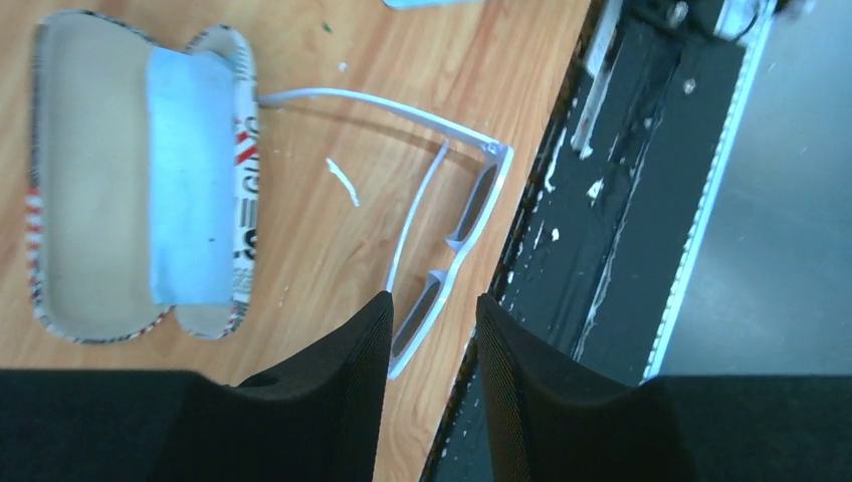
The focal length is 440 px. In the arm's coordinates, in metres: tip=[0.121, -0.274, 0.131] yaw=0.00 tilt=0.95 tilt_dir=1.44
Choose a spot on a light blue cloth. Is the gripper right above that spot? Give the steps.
Light blue cloth: at (190, 79)
Going straight down, the gripper lands at: (397, 287)
Gap right in the image ~ -0.117 m
Gap up in the image ~ 0.111 m
Image right, in the arm's axes = (cos(yaw), sin(yaw)) = (cos(0.00), sin(0.00)) = (1.000, 0.000)
Image up, in the arm's axes = (-sin(yaw), cos(yaw)) = (0.000, 1.000)
Move = gap right * image right + gap up * image up = -0.117 * (1.000, 0.000) + 0.111 * (0.000, 1.000) = (-0.117, 0.111) m
Target = tip + move = (0.121, -0.274) + (-0.117, 0.111) = (0.004, -0.163) m
Distance to move = sqrt((-0.117)**2 + 0.111**2) = 0.161 m
Lined up (within 0.02 m)? 0.161 >= 0.02, so no
